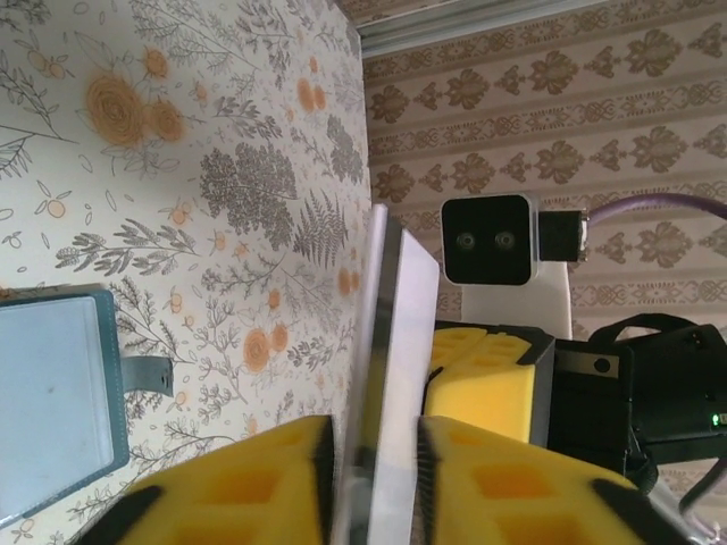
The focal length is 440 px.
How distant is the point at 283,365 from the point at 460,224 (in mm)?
291

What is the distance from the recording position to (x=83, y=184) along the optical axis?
0.25m

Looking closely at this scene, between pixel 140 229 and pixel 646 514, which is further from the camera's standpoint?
pixel 140 229

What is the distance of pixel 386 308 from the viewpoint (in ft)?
0.31

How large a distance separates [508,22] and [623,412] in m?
0.71

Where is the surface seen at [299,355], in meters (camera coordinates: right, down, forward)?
(-0.073, 0.088, 0.472)

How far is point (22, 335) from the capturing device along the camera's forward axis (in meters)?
0.21

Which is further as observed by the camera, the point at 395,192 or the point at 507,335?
the point at 395,192

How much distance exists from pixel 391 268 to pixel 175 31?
1.074ft

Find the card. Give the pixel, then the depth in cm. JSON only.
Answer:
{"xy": [403, 329], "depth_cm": 10.1}

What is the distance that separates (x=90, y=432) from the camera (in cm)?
23.5

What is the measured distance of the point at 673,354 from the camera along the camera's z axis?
22.4cm

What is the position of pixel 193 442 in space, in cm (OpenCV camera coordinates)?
(-12.6, 12.3, 31.9)

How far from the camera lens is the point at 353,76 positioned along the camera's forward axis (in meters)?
0.68

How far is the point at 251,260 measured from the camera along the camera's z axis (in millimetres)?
401

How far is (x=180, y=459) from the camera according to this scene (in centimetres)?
30.6

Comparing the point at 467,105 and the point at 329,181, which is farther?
the point at 467,105

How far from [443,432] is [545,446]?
0.11 metres
